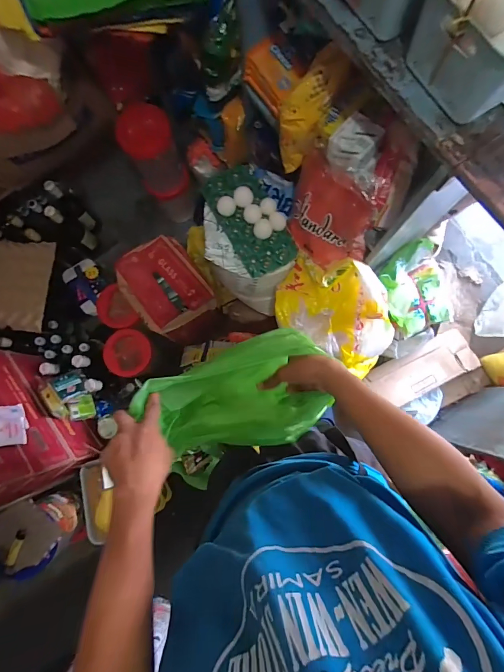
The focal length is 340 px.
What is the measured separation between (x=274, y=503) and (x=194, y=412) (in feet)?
0.813

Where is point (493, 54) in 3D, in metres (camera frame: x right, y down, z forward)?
(0.279, -0.326, 0.394)

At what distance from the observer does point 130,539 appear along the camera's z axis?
368mm

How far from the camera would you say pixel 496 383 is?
4.220 feet

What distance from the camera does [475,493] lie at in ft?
1.036

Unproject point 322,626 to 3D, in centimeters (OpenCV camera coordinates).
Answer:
(4.7, 19.4, 22.7)

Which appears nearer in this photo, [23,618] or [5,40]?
[5,40]

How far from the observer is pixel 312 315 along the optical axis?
0.886m

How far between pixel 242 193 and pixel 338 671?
85.3 centimetres

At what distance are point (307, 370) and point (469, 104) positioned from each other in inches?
16.64

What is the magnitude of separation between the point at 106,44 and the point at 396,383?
1397 millimetres

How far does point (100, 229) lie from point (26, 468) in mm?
980

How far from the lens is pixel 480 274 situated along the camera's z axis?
1.436 m

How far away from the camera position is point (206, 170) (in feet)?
4.140

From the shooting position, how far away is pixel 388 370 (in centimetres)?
131.8

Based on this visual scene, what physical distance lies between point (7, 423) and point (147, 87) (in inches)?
41.87

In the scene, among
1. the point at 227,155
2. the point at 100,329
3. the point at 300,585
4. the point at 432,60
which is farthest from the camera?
the point at 100,329

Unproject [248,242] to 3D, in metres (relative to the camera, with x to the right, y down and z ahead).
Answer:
(-0.008, -0.239, 0.868)

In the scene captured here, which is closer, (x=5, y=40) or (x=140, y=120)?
(x=5, y=40)

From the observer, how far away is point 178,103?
1199 mm

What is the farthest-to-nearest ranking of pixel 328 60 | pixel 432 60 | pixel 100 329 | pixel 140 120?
pixel 100 329, pixel 140 120, pixel 328 60, pixel 432 60

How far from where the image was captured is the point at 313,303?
2.918ft

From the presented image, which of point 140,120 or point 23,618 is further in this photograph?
point 23,618
